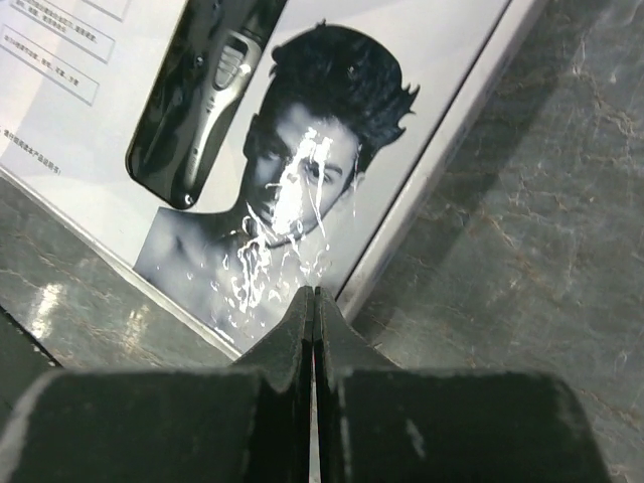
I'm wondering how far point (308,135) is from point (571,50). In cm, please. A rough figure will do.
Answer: Approx. 12 centimeters.
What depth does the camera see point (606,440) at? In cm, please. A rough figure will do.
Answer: Approx. 18 centimeters.
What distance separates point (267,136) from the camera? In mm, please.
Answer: Approx. 156 millimeters.
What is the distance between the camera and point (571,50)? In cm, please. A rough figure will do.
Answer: Approx. 17 centimeters.
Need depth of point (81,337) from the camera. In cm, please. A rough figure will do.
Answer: Approx. 29 centimeters.
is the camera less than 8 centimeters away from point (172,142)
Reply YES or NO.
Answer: NO.
